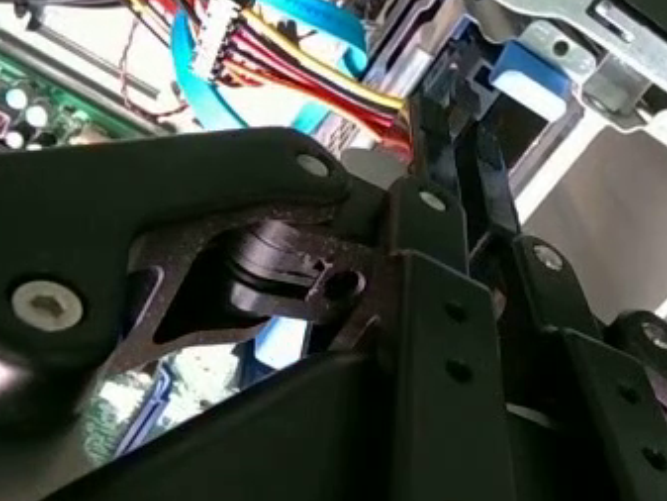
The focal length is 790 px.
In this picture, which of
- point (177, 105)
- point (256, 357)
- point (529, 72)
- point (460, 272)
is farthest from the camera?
point (177, 105)

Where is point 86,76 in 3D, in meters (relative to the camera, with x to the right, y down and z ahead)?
(-0.099, -0.071, 0.321)

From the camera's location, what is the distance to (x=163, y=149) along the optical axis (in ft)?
0.325

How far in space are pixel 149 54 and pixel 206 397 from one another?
0.551 ft

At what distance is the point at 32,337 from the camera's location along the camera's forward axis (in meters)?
0.069

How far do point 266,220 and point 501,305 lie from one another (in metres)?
0.040

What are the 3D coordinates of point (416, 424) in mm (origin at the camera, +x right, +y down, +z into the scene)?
(8, 16, 74)

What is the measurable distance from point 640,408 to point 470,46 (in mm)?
97

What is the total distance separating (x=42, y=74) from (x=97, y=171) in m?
0.253

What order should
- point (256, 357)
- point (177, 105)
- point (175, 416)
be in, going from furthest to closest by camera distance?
point (175, 416), point (177, 105), point (256, 357)

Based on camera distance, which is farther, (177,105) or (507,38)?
(177,105)

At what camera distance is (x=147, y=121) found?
0.328 m

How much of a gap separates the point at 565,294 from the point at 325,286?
37mm

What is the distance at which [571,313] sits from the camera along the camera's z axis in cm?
11.4

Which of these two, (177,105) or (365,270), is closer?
(365,270)

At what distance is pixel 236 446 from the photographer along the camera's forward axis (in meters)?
0.075

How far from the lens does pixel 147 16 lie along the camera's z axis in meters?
0.245

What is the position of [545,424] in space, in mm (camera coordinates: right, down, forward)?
(26, 21, 94)

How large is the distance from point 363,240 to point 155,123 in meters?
0.235

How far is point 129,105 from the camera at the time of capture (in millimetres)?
325

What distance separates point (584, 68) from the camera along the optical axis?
15.7cm

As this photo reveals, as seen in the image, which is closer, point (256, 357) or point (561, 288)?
point (561, 288)

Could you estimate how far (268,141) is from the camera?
0.365ft
